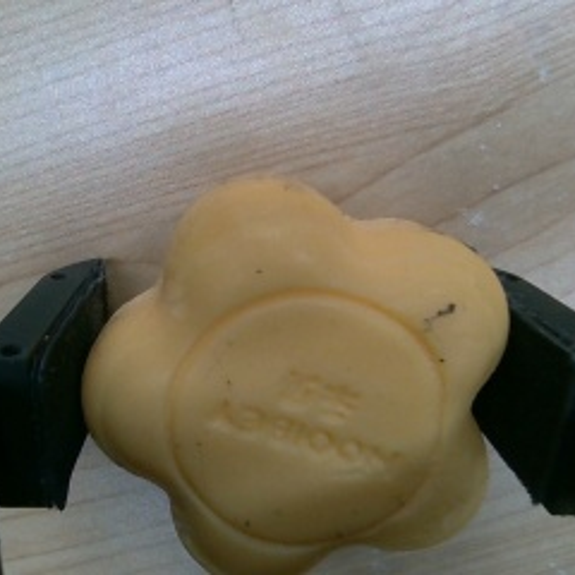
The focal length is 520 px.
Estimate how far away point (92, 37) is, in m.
0.09
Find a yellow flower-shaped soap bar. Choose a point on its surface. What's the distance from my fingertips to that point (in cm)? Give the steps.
Where the fingertips would meet: pixel (267, 322), depth ≈ 11.4 cm
Yellow flower-shaped soap bar: pixel (288, 372), depth ≈ 6.3 cm
Ahead = object depth − fingertip depth = 6.3 − 11.4 = -5.1 cm
Right of the fingertips ≈ -0.2 cm
Down from the fingertips ≈ 0.3 cm
Straight-line distance = √(ahead² + right² + down²) = √((-5.1)² + (-0.2)² + 0.3²) = 5.1 cm
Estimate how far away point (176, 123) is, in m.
0.10
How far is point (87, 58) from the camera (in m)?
0.09
